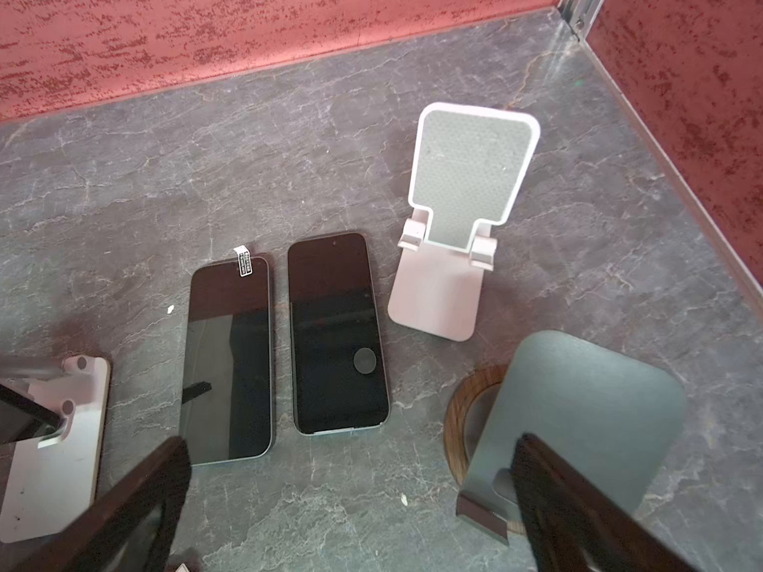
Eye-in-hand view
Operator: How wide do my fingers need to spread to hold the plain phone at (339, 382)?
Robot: 6.8 centimeters
